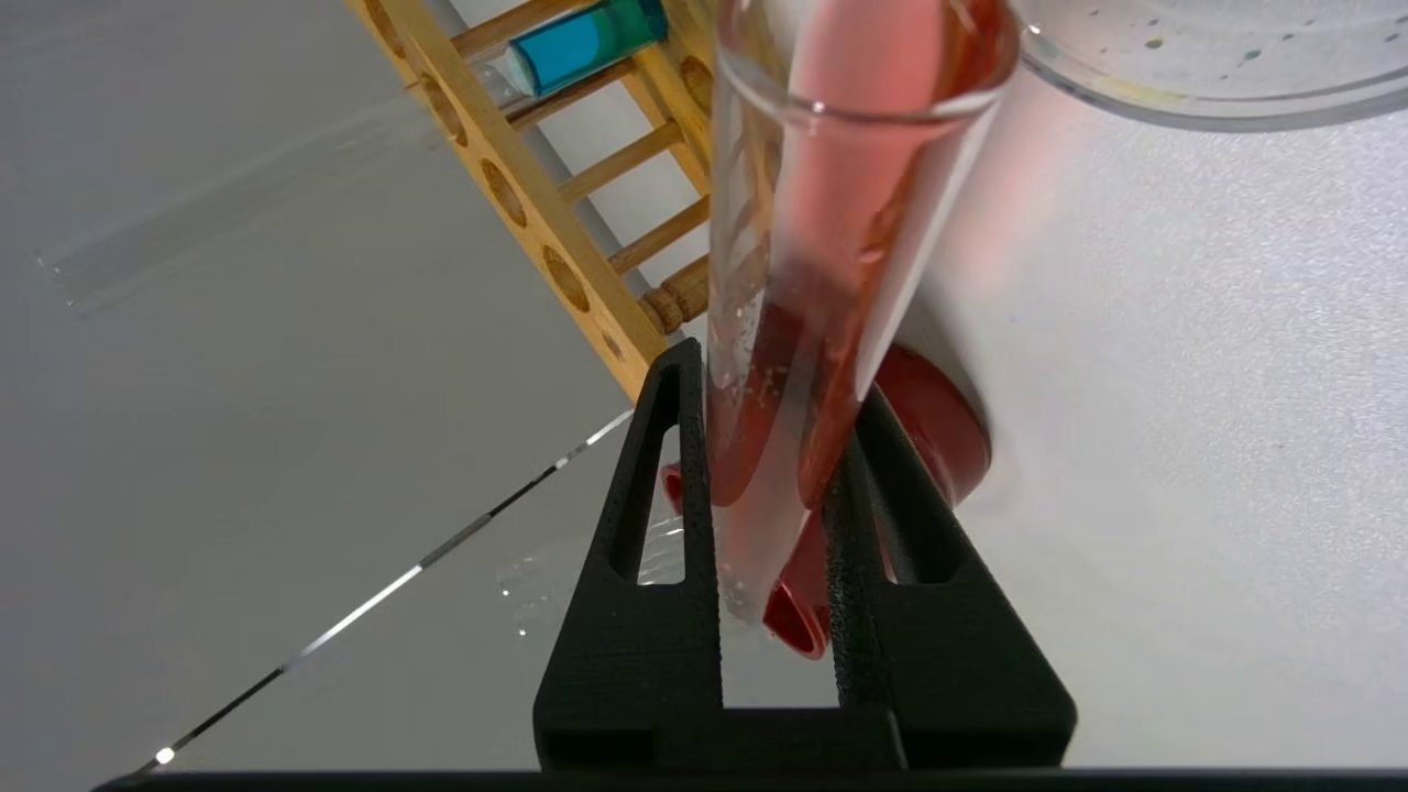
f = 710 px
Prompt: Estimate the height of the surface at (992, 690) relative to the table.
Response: About 11.2 centimeters

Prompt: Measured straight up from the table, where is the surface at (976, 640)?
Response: About 10.8 centimeters

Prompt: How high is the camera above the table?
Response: About 13.7 centimeters

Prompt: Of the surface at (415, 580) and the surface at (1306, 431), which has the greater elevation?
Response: The surface at (415, 580)

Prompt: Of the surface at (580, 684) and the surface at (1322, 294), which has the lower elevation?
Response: The surface at (1322, 294)

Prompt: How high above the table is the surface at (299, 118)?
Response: About 10.4 centimeters

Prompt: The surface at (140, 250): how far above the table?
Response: About 20.8 centimeters

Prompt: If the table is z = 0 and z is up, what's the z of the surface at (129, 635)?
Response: About 32.1 centimeters

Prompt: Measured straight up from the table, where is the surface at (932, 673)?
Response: About 11.5 centimeters

